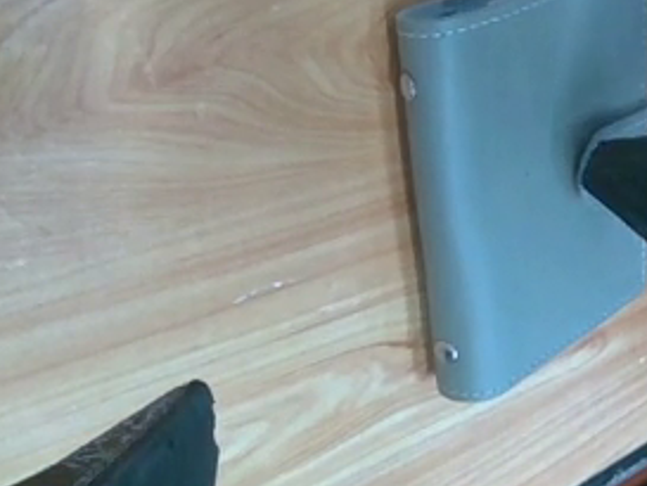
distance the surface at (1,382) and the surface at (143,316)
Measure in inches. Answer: 1.2in
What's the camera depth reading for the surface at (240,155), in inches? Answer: 8.8in
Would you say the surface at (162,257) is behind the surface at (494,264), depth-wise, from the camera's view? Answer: no
